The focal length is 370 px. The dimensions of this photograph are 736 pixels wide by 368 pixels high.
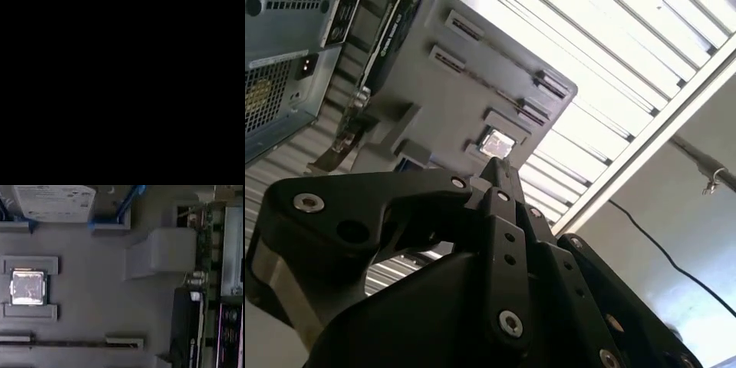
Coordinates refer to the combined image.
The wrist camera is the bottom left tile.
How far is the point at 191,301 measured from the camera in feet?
1.028

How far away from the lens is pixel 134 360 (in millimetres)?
373

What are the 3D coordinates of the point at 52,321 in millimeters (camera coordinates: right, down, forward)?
(-68, 44, 351)

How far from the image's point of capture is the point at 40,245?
360 mm

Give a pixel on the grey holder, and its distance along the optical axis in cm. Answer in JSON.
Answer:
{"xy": [86, 300], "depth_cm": 36.6}

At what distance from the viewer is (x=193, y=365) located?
12.27 inches

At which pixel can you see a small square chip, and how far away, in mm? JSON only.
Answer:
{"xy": [28, 285], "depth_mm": 346}

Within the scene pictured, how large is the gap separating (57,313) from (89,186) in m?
0.150

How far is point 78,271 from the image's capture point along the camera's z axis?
14.41 inches

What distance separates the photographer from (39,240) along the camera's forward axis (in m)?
0.360

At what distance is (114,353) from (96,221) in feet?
0.432

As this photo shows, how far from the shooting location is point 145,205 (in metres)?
0.383

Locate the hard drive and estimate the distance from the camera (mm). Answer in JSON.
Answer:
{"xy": [58, 191], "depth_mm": 265}

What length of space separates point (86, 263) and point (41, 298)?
0.192 feet

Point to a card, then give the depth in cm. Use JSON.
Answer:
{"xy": [188, 340], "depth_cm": 31.2}

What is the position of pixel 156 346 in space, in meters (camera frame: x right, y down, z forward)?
(0.035, 0.071, 0.377)

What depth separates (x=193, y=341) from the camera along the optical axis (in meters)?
0.312

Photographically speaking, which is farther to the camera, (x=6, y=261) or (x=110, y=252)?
(x=110, y=252)

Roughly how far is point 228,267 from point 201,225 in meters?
0.087

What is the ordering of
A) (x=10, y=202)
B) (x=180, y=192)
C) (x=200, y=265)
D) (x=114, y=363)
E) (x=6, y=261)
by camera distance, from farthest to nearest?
(x=180, y=192), (x=114, y=363), (x=6, y=261), (x=200, y=265), (x=10, y=202)

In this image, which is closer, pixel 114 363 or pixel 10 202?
pixel 10 202
